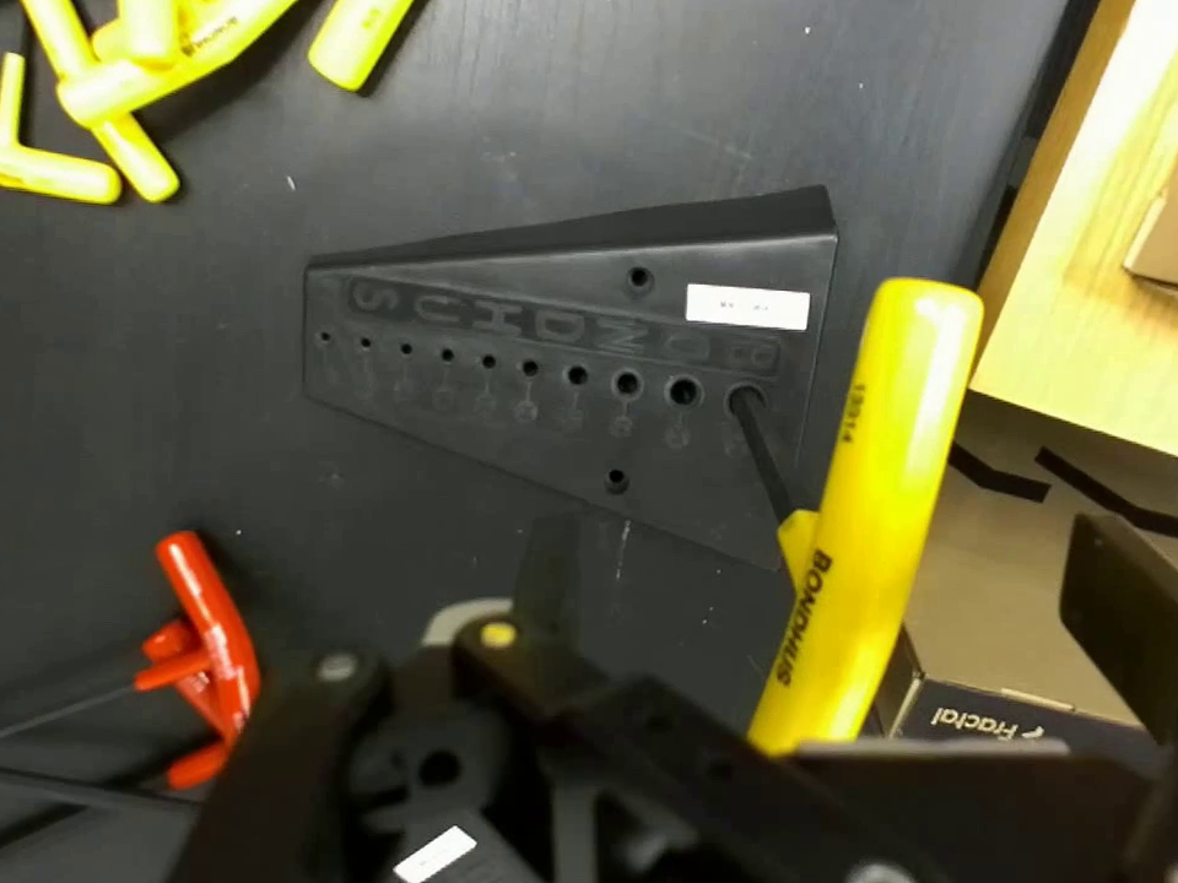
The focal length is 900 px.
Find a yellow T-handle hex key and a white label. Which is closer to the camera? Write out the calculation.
Yellow T-handle hex key: pixel (853, 543), depth ~ 16.0 cm
White label: pixel (760, 308), depth ~ 31.8 cm
Comparison: 16.0 < 31.8
Answer: yellow T-handle hex key
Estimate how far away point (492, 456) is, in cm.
34.9
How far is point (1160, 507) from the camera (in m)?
0.869
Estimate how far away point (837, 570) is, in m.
0.162
